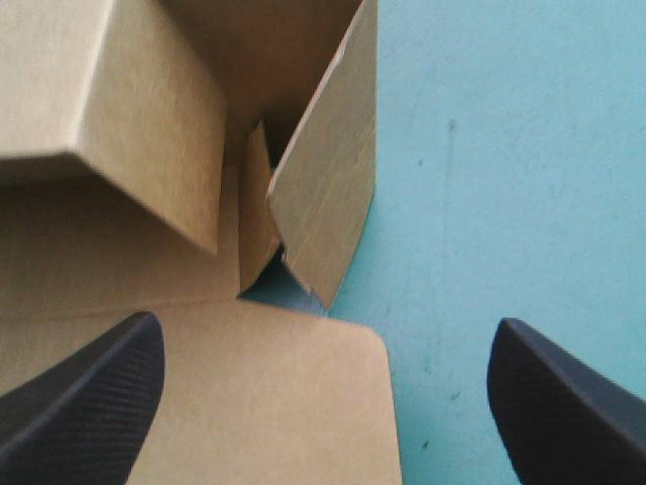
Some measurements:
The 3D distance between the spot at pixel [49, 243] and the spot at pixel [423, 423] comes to 288 millimetres.
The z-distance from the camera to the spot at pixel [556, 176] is 353 millimetres.
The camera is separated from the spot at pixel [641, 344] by 313 millimetres.
